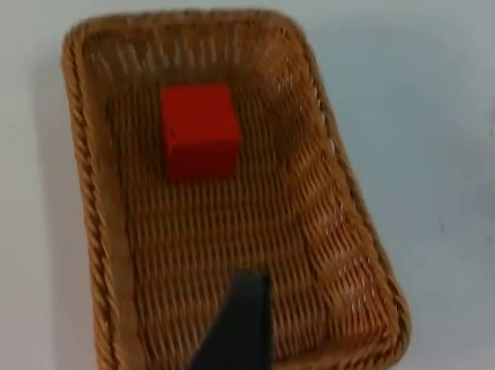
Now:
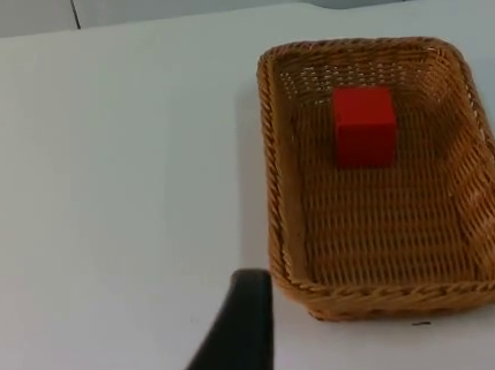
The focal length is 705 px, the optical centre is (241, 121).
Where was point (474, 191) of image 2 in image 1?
[323, 215]
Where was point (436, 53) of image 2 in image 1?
[276, 31]
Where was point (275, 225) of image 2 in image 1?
[101, 302]
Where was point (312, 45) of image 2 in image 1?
[130, 19]
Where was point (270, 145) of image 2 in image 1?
[87, 178]
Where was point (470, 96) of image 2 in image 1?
[316, 92]
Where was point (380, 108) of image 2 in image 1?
[220, 118]
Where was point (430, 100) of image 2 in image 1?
[269, 85]
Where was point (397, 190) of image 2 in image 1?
[238, 210]
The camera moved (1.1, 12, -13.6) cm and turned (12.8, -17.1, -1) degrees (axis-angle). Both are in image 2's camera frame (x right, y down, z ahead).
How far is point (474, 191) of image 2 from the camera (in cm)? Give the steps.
Match in image 1: (323, 215)
Lens distortion: small
With the camera's turn undone = (323, 215) rotated by (-12.8, 17.1, 1) degrees = (561, 404)
Shift in y = 404 - 191 = 213 px
Pixels from centre = 404 - 121 = 283 px
Depth = (focal length × move down - pixels from centre × move ahead) / shift = (705 × 12 - 283 × (-13.6)) / 213 = (8460 - (-3848.8)) / 213 = 12308.8 / 213 = 57.8 cm
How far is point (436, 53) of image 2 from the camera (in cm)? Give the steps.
Match in image 1: (276, 31)
Lens distortion: small
With the camera's turn undone = (276, 31) rotated by (-12.8, 17.1, 1) degrees = (497, 192)
Shift in y = 192 - 53 = 139 px
Pixels from centre = 192 - 121 = 71 px
Depth = (focal length × move down - pixels from centre × move ahead) / shift = (705 × 12 - 71 × (-13.6)) / 139 = (8460 - (-965.6)) / 139 = 9425.6 / 139 = 67.8 cm
